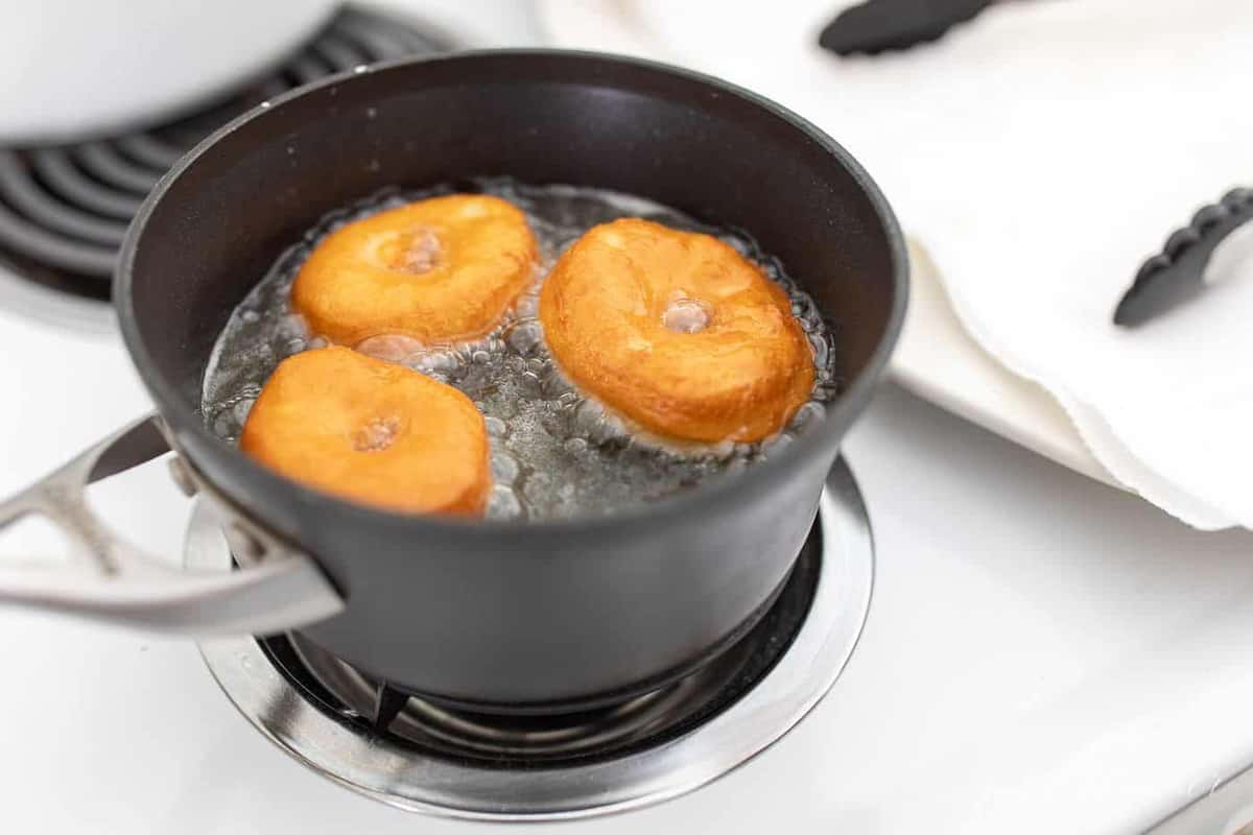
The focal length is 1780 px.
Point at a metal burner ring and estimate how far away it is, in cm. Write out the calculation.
Location: (566, 780)
Edge pixels: (270, 740), (847, 660)
Size in the image = sqrt((847 - 270)^2 + (740 - 660)^2) = 583 px
True size ≈ 15.1 cm
Depth = focal length * true size / size in the image = 1780 * 15.1 / 583 = 46.1 cm
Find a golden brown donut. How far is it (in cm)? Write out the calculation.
Location: (676, 333)
Edge pixels: (552, 268), (806, 399)
Size in the image = sqrt((806 - 552)^2 + (399 - 268)^2) = 286 px
True size ≈ 7.7 cm
Depth = focal length * true size / size in the image = 1780 * 7.7 / 286 = 47.9 cm
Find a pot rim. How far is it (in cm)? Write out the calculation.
Location: (576, 523)
Edge pixels: (119, 324), (902, 324)
Size in the image = 902 - 119 = 783 px
True size ≈ 17.2 cm
Depth = focal length * true size / size in the image = 1780 * 17.2 / 783 = 39.1 cm
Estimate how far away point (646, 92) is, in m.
0.510
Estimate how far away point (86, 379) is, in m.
0.568
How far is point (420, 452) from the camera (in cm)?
43.3
